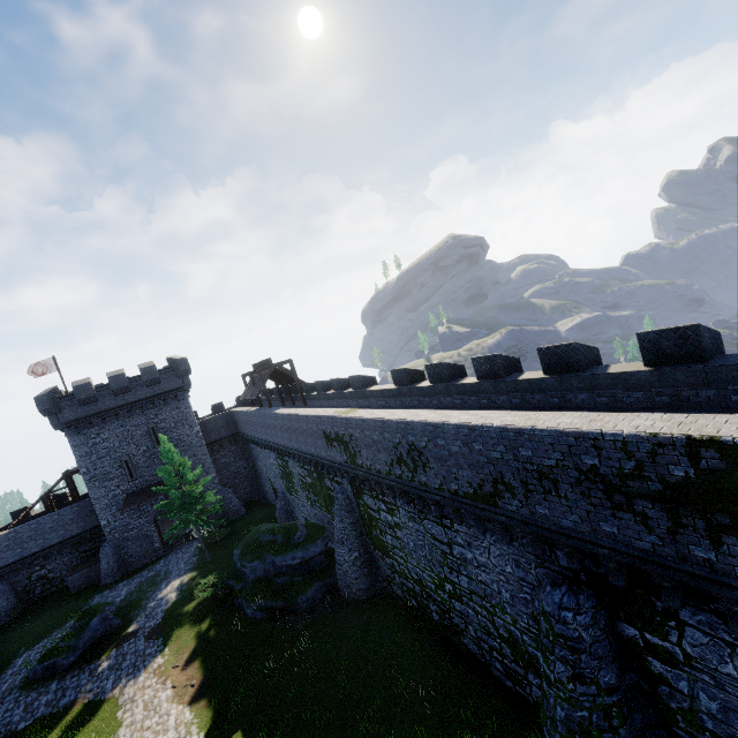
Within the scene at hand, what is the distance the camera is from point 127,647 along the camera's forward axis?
2178 centimetres

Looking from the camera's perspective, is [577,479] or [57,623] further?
[57,623]

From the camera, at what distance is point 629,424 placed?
22.8 ft

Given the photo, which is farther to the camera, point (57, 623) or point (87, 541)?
point (87, 541)

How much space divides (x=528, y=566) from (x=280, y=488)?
27257 millimetres

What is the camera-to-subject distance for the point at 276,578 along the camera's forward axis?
21906 millimetres

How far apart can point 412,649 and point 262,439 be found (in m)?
20.3

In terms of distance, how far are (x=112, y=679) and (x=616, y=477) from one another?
87.0 feet

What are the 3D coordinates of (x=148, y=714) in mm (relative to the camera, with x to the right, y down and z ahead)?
(-10005, 15648, 16719)

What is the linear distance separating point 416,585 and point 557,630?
28.9ft

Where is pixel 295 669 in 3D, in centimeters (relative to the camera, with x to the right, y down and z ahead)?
(-318, 1305, 1603)

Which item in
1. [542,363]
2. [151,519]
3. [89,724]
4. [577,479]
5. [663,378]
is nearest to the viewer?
[577,479]

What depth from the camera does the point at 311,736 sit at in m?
13.6

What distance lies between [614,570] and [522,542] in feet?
8.34

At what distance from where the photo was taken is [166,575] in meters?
29.4

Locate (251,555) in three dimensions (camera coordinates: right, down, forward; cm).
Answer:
(-744, 1184, 2345)

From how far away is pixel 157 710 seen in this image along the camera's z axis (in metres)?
16.8

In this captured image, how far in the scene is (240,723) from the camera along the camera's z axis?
15.0 m

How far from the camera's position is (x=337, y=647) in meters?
17.2

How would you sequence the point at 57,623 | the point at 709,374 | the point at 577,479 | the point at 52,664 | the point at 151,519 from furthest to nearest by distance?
the point at 151,519 → the point at 57,623 → the point at 52,664 → the point at 709,374 → the point at 577,479

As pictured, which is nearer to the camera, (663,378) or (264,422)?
(663,378)

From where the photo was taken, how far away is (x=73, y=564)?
33.8 meters

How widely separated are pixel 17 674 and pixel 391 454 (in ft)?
91.6
